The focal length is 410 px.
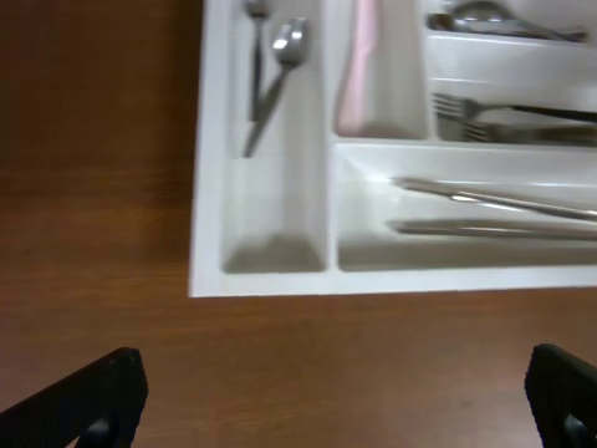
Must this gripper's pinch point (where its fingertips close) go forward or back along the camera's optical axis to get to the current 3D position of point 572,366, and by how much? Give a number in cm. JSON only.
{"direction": "back", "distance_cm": 2.1}

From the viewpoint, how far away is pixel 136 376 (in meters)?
0.097

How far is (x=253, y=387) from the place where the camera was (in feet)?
0.997

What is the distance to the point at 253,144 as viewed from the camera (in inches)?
13.67

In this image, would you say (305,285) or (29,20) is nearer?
(305,285)

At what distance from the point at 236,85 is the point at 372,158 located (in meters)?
0.137

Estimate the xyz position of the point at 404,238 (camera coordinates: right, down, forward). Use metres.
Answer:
(0.090, 0.012, 0.334)

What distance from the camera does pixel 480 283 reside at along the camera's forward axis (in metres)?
0.283

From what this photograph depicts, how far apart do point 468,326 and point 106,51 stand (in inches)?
15.18

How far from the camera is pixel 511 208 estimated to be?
1.132 feet

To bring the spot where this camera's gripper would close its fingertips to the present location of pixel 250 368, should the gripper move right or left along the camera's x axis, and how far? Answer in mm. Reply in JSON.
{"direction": "left", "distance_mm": 44}

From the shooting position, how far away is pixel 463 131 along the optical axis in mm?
359

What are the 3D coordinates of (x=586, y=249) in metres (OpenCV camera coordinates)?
(0.260, 0.023, 0.338)

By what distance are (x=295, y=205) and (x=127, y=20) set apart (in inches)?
8.80

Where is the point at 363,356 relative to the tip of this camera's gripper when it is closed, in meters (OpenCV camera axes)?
(0.043, 0.070, 0.218)

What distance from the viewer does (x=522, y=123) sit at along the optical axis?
0.368 meters

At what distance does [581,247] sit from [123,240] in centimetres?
38.9

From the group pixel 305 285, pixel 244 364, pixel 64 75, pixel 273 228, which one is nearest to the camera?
pixel 305 285

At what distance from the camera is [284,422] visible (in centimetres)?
29.9

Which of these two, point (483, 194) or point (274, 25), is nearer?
point (483, 194)

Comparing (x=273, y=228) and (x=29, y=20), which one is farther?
(x=29, y=20)

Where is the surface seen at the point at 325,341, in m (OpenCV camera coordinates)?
(0.021, 0.092, 0.314)

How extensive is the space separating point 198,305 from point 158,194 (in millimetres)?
94

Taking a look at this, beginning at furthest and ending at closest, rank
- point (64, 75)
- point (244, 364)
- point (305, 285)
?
point (64, 75) > point (244, 364) > point (305, 285)

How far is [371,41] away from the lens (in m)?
0.375

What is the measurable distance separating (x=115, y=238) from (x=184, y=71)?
0.154m

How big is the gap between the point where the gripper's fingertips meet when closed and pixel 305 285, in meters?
0.180
